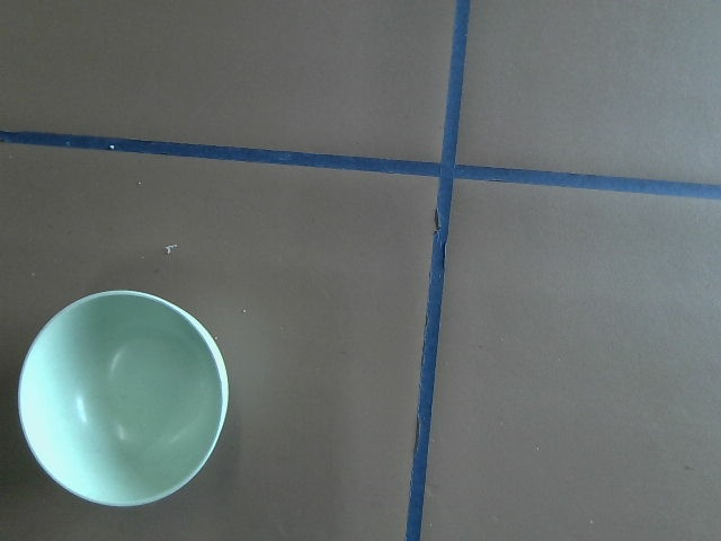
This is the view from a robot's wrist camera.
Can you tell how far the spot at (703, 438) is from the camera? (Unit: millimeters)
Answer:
360mm
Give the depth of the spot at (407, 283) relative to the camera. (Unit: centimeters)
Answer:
37.6cm
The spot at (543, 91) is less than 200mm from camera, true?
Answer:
no
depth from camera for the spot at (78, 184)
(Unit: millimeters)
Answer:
394mm
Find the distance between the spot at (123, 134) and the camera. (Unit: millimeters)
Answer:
393mm
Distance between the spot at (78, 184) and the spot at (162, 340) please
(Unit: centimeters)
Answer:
13.7cm
